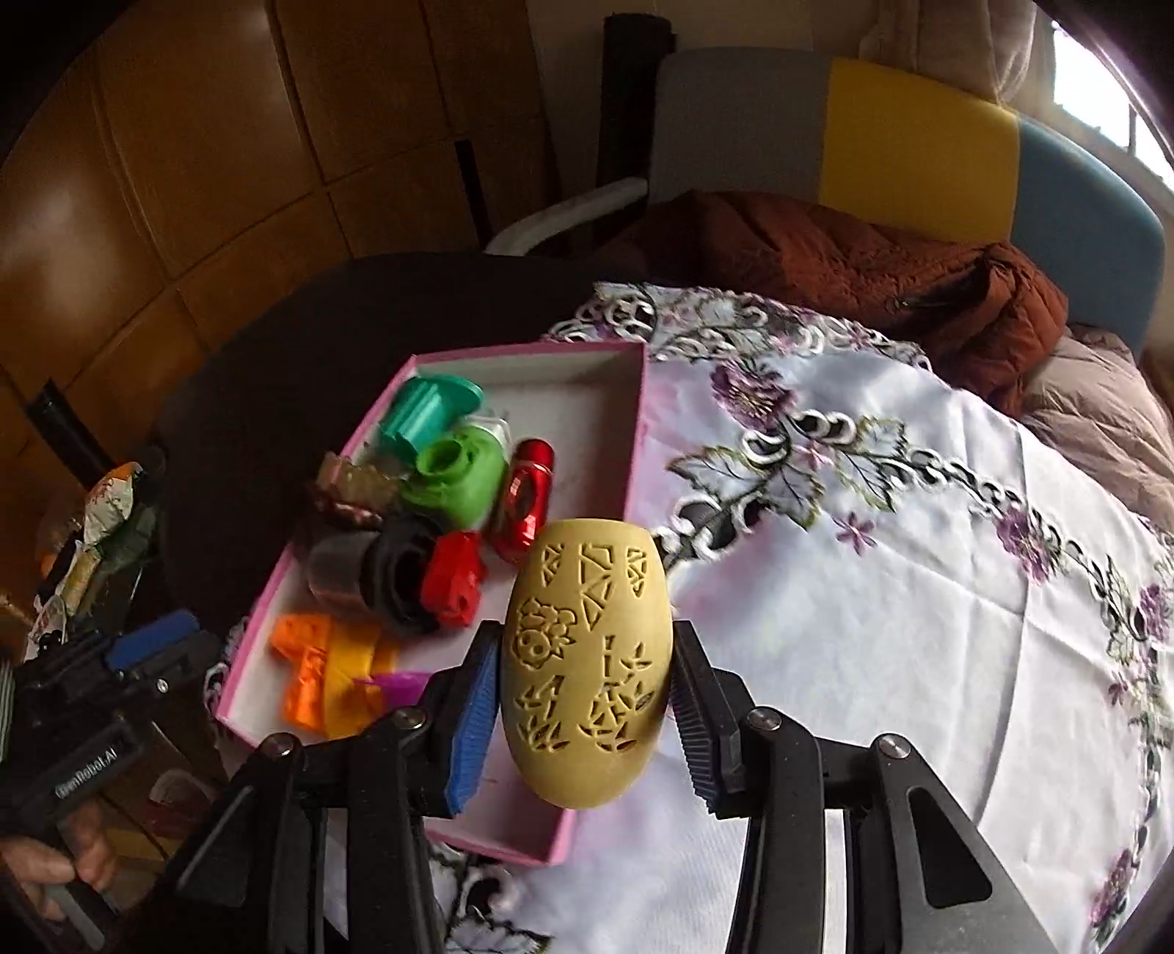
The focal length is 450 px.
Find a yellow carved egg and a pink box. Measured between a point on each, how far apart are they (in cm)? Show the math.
Yellow carved egg: at (588, 621), depth ≈ 10.4 cm
Pink box: at (569, 395), depth ≈ 30.8 cm
Gap in the image plane ≈ 10.8 cm
Depth gap = 30.8 − 10.4 = 20.4 cm
Total distance = √(gap in the image plane² + depth gap²) = √(10.8² + 20.4²) = 23.1 cm
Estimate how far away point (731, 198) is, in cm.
60.2
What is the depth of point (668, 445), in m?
0.268
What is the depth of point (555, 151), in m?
1.101
